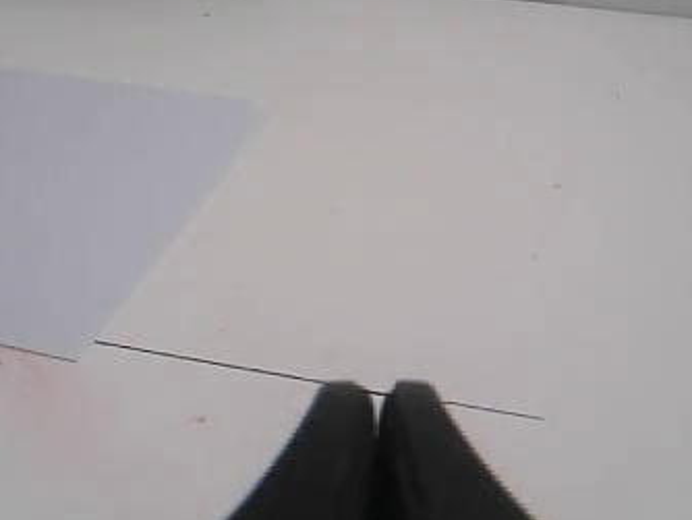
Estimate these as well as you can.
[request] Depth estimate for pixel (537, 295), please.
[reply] The scene depth at pixel (537, 295) is 42.0 cm.
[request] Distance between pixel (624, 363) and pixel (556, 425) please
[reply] Taking depth into account, pixel (624, 363) and pixel (556, 425) are 4.5 cm apart.
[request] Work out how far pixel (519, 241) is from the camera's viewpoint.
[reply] In this image, the depth of pixel (519, 241) is roughly 45.1 cm.
